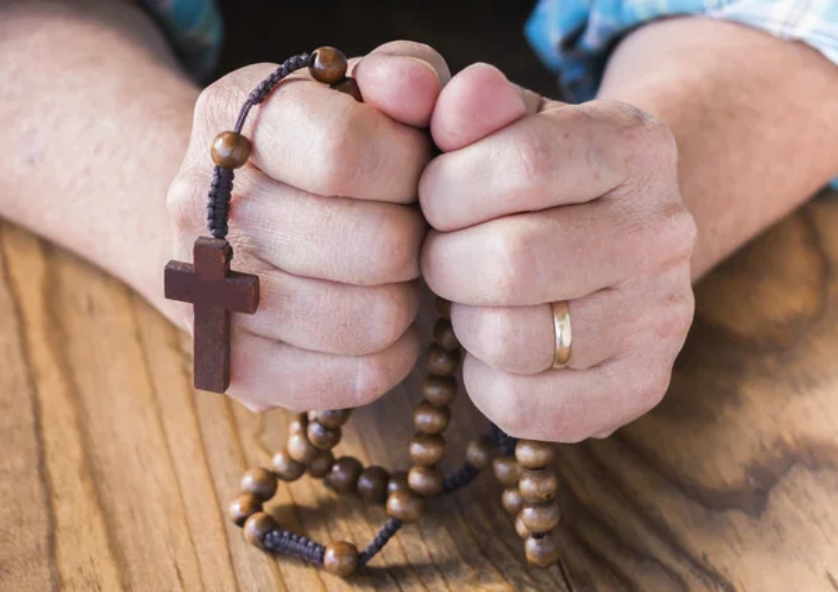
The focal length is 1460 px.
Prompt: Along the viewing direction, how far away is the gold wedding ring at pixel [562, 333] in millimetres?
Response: 388

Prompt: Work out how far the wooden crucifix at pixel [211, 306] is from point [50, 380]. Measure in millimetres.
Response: 98

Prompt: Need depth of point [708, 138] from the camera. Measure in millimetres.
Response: 481

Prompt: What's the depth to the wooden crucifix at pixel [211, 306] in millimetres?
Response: 393

